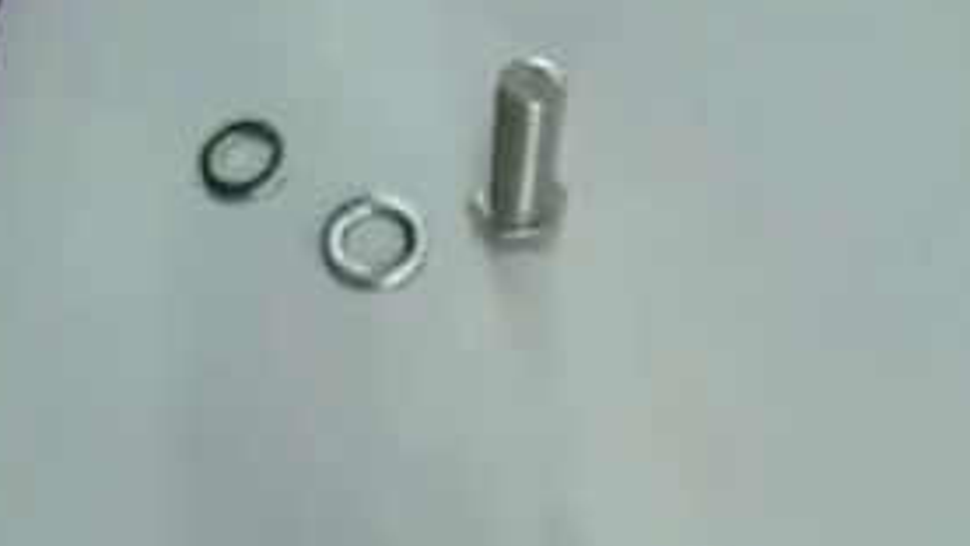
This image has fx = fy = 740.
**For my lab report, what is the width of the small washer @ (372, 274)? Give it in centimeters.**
3 cm

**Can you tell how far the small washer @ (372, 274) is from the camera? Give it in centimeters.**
24 cm

